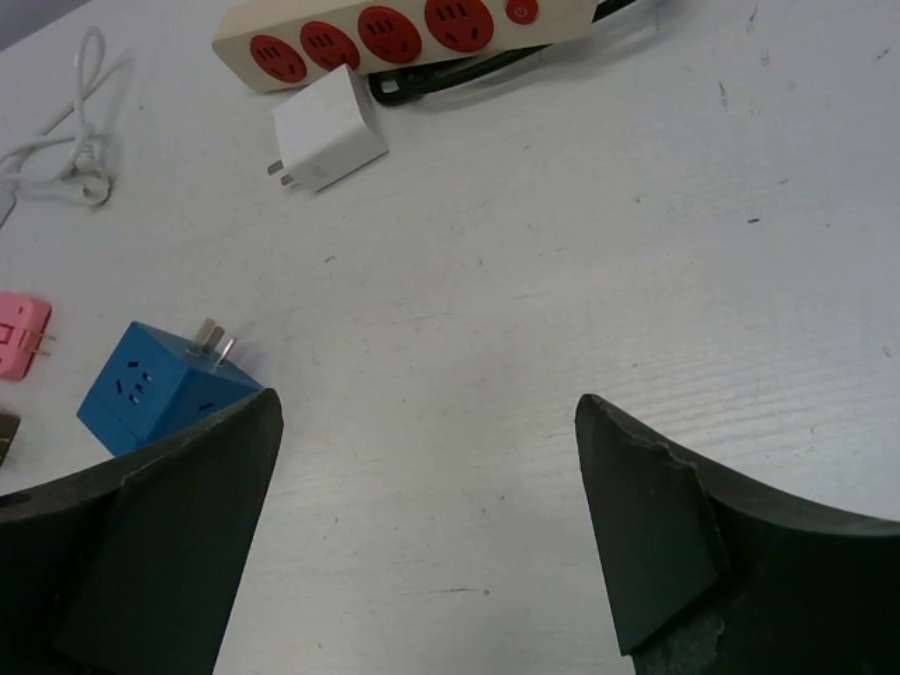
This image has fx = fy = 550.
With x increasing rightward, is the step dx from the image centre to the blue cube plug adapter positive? No.
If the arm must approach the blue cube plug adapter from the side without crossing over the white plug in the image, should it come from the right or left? Left.
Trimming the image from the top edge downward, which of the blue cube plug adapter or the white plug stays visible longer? The blue cube plug adapter.
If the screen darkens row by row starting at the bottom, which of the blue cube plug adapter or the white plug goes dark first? The blue cube plug adapter.
